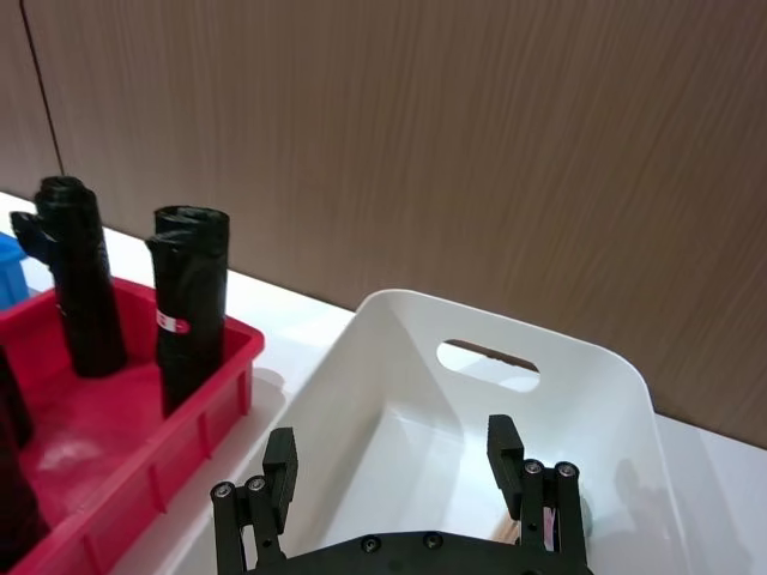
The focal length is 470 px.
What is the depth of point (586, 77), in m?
0.337
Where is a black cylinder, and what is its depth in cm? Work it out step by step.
Location: (189, 242)
Edges: (158, 310), (224, 310)
Size in the image = 224 - 158 = 66 px
True size ~ 4.2 cm
Distance from the camera = focal length * true size / size in the image = 470 * 4.2 / 66 = 29.9 cm
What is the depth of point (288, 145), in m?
0.455
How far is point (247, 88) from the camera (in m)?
0.442
